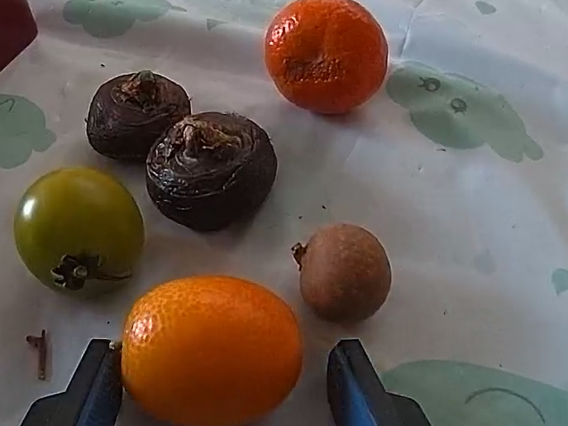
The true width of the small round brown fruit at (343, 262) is 23mm.
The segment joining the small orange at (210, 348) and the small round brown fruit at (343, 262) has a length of 41mm.
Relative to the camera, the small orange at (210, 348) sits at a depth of 100mm.
